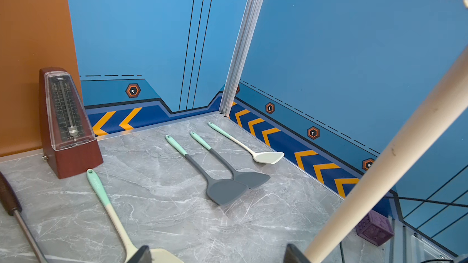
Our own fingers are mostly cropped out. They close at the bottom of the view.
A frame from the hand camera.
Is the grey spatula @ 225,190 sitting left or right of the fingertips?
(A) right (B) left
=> A
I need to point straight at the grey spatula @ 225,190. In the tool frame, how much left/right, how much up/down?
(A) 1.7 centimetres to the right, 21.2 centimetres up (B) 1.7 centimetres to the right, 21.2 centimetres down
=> B
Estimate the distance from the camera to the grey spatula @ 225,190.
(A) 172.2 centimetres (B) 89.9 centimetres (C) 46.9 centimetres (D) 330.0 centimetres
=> C
